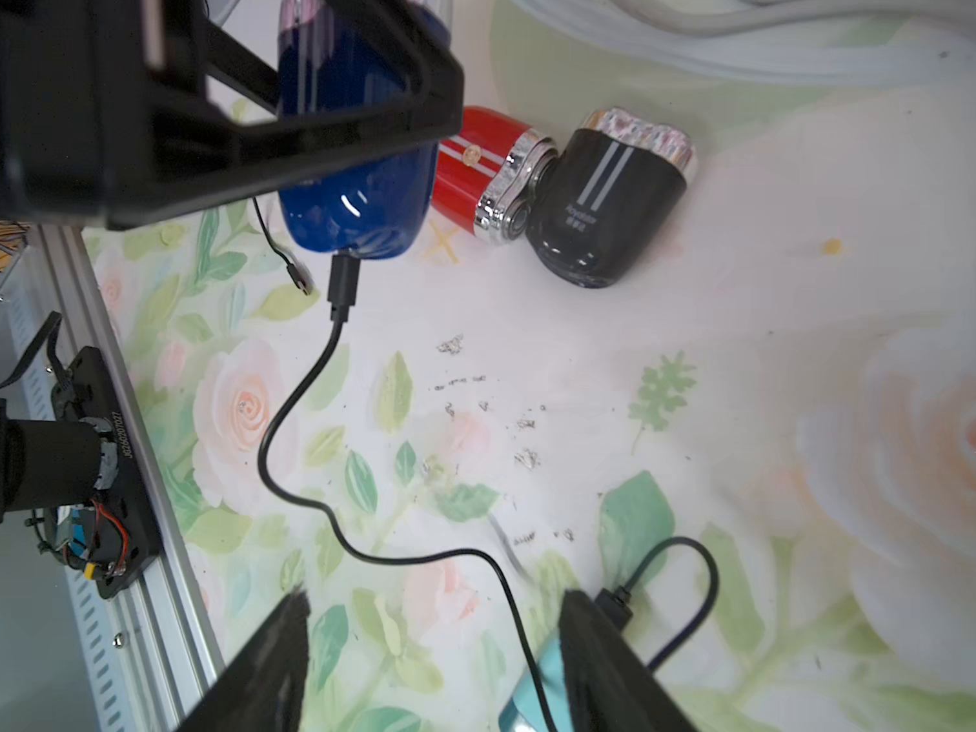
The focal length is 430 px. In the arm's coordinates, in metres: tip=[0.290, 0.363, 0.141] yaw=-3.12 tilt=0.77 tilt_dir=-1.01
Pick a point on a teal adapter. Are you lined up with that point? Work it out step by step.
Teal adapter: pixel (526, 701)
Going straight down, the gripper lands at: (556, 521)
Offset right in the image ≈ -0.017 m
Offset up in the image ≈ -0.076 m
Image right, in the arm's axes = (cos(yaw), sin(yaw)) = (cos(-3.12), sin(-3.12)) = (-1.000, -0.022)
Image up, in the arm's axes = (-sin(yaw), cos(yaw)) = (0.022, -1.000)
Move = offset right · image right + offset up · image up = -0.017 · (-1.000, -0.022) + (-0.076) · (0.022, -1.000) = (0.015, 0.076) m
Target = tip + move = (0.290, 0.363) + (0.015, 0.076) = (0.305, 0.439) m
Length of the move = √(0.015² + 0.076²) = 0.077 m
Lined up (within 0.02 m)? 0.077 ≥ 0.02, so no
